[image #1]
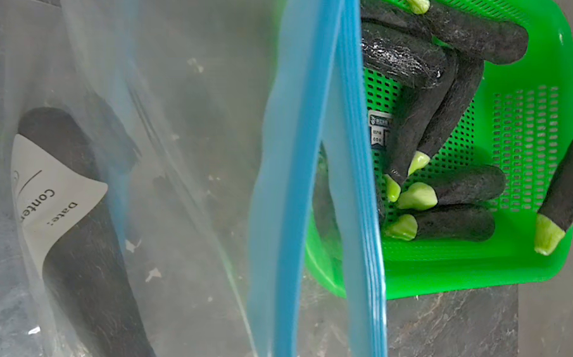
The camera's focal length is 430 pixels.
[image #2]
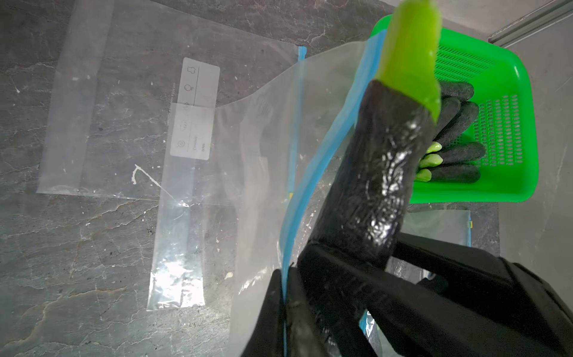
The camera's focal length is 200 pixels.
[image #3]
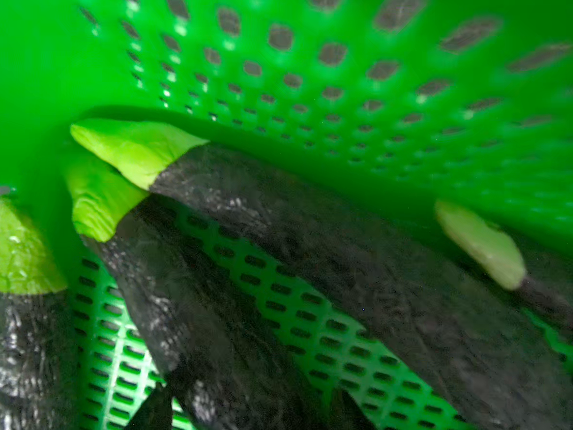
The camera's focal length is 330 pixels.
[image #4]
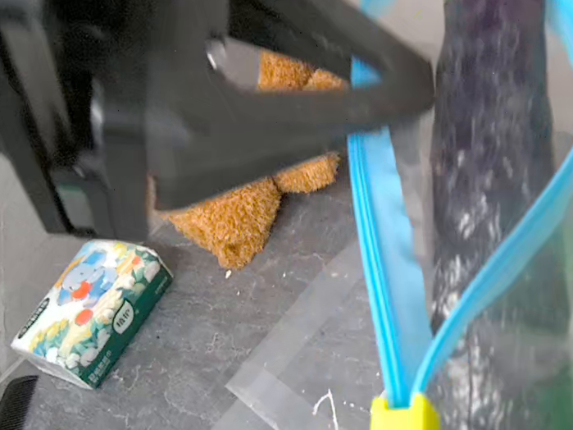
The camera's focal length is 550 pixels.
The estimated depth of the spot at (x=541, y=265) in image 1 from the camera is 42.5 centimeters.
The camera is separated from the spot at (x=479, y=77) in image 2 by 42.4 centimeters.
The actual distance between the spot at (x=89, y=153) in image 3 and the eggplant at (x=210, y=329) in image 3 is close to 5.8 centimeters.
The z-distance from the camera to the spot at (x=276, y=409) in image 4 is 49.2 centimeters.
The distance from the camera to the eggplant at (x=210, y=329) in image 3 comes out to 8.6 centimeters.
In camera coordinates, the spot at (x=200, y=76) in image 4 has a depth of 12.3 centimeters.
